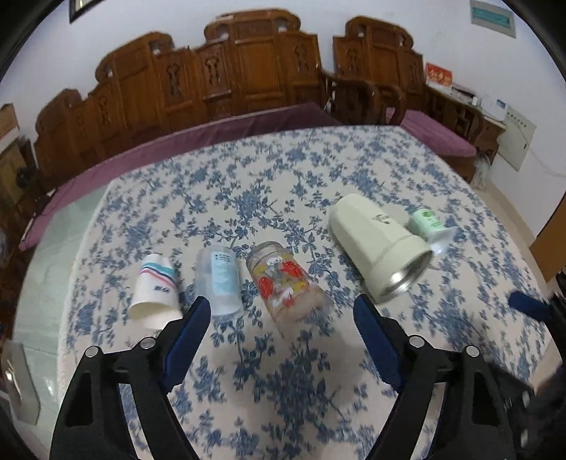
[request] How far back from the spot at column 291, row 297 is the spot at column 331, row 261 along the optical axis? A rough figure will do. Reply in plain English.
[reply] My estimate is 89 millimetres.
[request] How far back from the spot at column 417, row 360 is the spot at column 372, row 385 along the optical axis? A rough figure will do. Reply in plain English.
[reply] My estimate is 129 millimetres.
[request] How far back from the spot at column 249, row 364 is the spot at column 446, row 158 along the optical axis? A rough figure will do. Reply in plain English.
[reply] My estimate is 560 millimetres.
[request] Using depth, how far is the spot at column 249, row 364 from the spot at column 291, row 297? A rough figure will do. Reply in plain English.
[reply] The distance is about 98 millimetres.
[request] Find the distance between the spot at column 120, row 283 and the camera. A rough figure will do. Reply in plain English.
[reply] Maybe 289 millimetres.
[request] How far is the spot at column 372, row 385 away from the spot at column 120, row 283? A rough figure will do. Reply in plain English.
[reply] About 400 millimetres apart.
